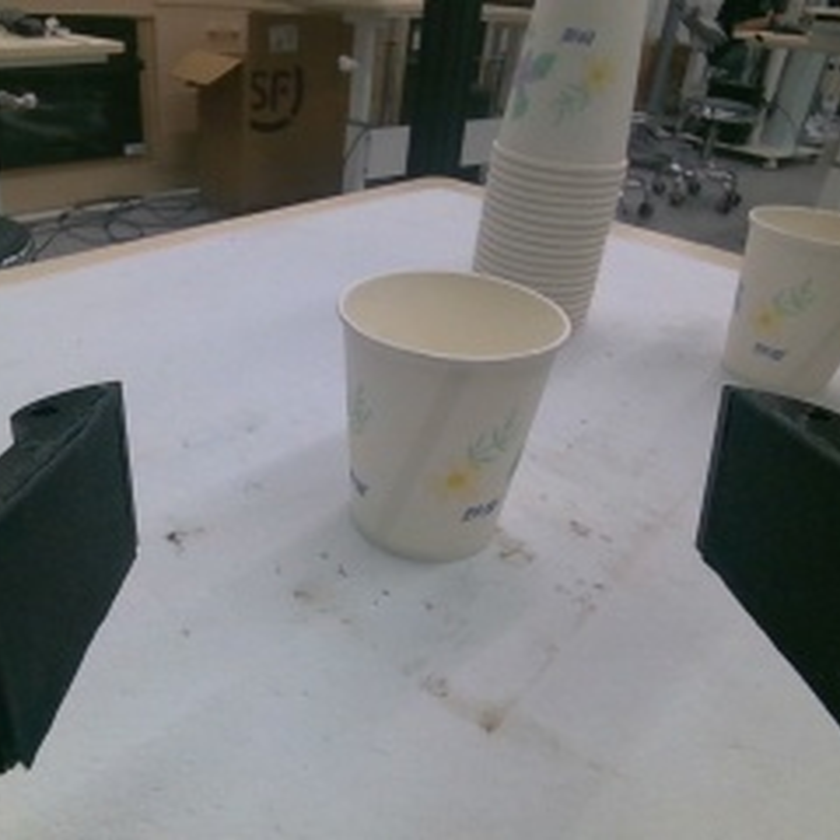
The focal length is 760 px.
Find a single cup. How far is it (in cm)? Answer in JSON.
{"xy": [449, 411], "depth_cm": 22.2}
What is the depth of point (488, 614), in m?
0.239
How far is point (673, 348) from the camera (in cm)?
43.2
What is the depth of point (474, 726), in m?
0.203
